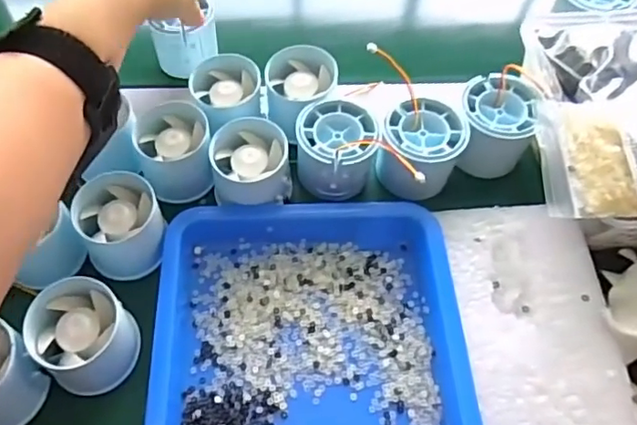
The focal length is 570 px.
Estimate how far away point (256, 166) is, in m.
0.363
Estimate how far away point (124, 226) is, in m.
0.344
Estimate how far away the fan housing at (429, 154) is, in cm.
38.9
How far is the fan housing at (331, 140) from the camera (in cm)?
39.1
